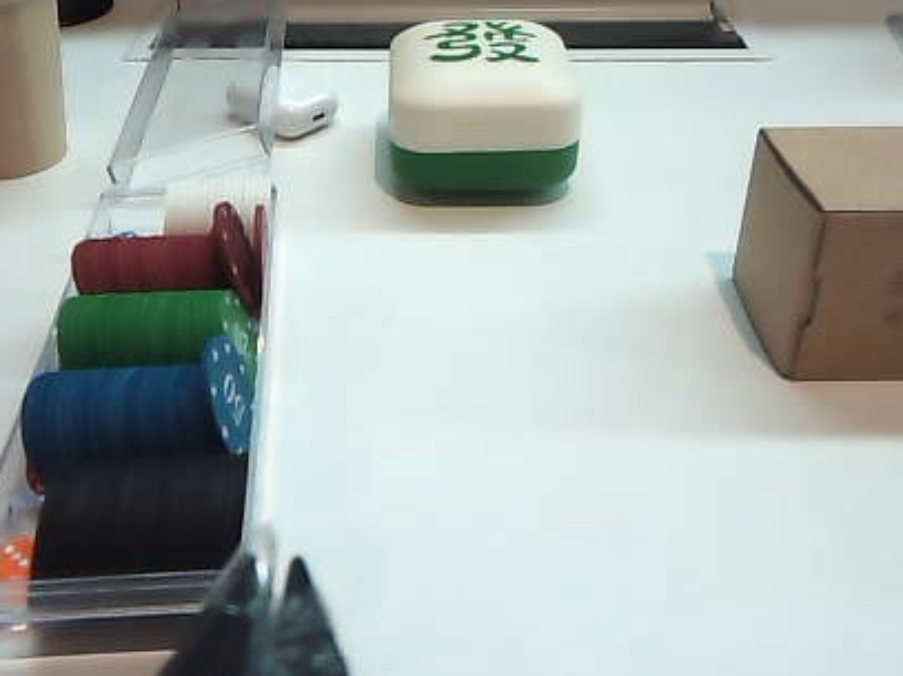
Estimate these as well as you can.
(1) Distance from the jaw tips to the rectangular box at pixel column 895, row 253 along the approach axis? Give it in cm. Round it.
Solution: 21 cm
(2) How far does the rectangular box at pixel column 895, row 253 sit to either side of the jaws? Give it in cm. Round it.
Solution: right 18 cm
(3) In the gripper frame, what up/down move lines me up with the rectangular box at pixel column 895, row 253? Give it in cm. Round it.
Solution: down 10 cm
